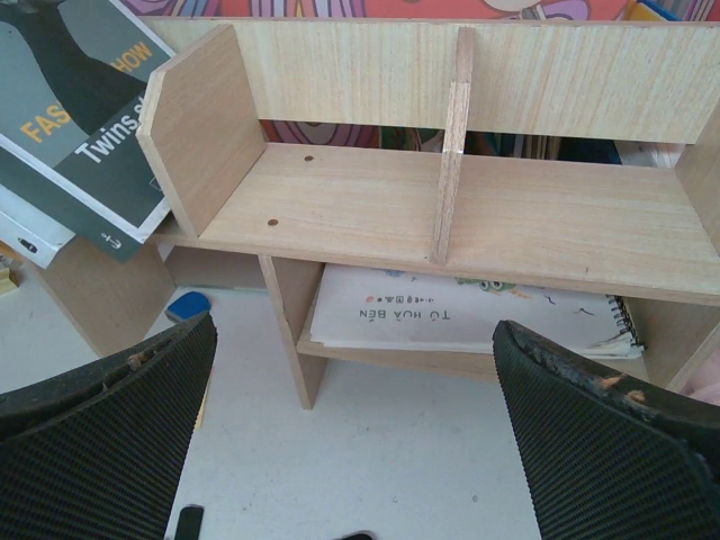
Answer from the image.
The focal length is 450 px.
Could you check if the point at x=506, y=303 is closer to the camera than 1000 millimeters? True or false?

True

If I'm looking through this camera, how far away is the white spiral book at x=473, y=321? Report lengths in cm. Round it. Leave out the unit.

41

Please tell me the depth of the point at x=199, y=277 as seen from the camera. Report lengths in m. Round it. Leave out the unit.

0.65

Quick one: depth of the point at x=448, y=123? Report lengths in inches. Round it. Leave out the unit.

10

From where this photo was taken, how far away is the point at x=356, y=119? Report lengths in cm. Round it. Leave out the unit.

39

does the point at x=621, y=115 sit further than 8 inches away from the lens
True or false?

True

